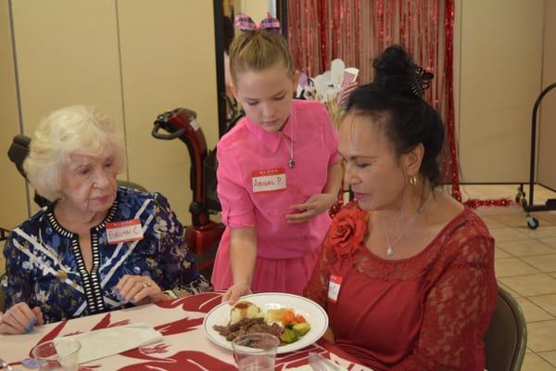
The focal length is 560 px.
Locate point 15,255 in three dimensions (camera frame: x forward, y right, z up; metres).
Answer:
(1.79, -0.83, -0.22)

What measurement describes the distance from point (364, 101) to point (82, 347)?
96 cm

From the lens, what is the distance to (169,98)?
4340 millimetres

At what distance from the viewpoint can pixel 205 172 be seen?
3.93 m

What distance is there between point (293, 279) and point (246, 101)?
28.7 inches

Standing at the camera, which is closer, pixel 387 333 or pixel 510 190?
pixel 387 333

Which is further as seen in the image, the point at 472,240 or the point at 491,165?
the point at 491,165

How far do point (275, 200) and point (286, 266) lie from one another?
0.28 meters

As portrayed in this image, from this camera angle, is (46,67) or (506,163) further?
(506,163)

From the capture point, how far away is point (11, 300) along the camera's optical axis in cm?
179

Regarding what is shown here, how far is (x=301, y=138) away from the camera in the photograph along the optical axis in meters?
2.08

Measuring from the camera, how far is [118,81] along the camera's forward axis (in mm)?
4207

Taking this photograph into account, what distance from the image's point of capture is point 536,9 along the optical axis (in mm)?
6305

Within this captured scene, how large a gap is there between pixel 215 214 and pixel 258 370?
10.7ft

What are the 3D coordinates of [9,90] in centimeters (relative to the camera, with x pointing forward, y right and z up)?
(409, -194, 69)

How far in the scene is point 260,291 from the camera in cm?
215

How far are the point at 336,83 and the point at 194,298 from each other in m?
2.34

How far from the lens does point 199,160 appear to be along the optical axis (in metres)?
3.92

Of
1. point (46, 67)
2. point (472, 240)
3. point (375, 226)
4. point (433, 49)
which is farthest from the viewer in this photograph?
point (433, 49)

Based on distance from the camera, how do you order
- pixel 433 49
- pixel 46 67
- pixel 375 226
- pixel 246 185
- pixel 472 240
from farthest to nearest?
1. pixel 433 49
2. pixel 46 67
3. pixel 246 185
4. pixel 375 226
5. pixel 472 240

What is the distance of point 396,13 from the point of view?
6305 millimetres

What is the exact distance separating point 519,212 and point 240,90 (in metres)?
4.90

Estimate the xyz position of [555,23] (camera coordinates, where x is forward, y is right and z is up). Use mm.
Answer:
(6109, 3005, 1751)
